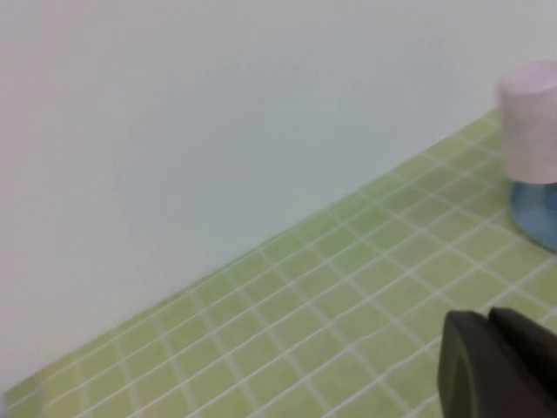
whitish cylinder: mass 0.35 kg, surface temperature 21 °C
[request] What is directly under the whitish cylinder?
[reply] a rounded blue-grey base
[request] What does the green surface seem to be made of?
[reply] It seems to be made of tiles with pale lines between them.
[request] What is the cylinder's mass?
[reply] 0.35 kg
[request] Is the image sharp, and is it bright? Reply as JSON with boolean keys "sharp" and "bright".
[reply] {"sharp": false, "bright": true}
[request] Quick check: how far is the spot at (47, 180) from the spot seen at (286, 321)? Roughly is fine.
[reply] 0.26 m.
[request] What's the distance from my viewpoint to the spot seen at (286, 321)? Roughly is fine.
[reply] 0.52 m.
